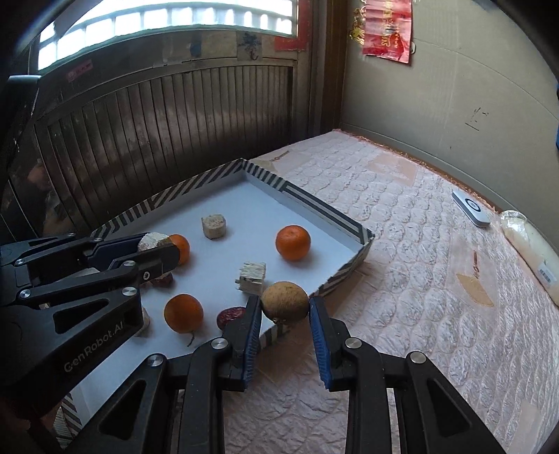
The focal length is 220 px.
The surface at <194, 82> lies at roughly 302 mm from the camera.
Along the camera's viewing axis, the surface at <172, 154> is 363 mm out.
Between the surface at <357, 324> and the surface at <257, 212>, the greater distance from the camera belongs to the surface at <257, 212>.
The camera depth at the surface at <225, 191> is 298 mm.
Measured from the camera, the surface at <133, 121> is 260 mm away.
